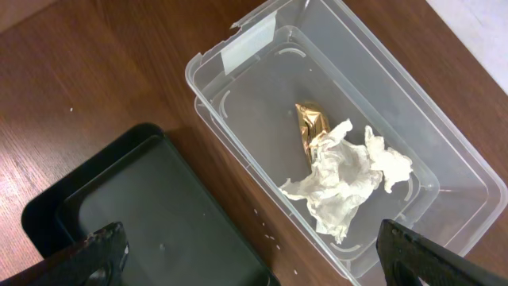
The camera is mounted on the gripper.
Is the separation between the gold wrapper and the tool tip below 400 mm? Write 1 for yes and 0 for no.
1

